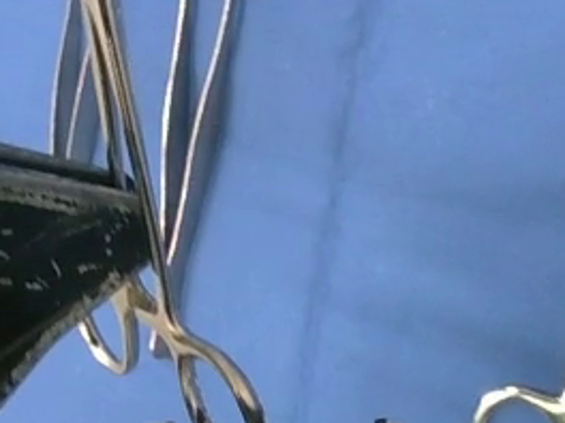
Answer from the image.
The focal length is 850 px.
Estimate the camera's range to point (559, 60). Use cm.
Close to 20.7 cm.
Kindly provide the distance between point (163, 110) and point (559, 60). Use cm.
Around 13.2 cm.
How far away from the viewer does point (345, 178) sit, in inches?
The camera is 9.6 in from point (345, 178).
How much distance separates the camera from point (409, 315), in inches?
About 9.1 in.
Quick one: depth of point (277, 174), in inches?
It's roughly 10.2 in from the lens.
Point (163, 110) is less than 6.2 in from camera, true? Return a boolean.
False
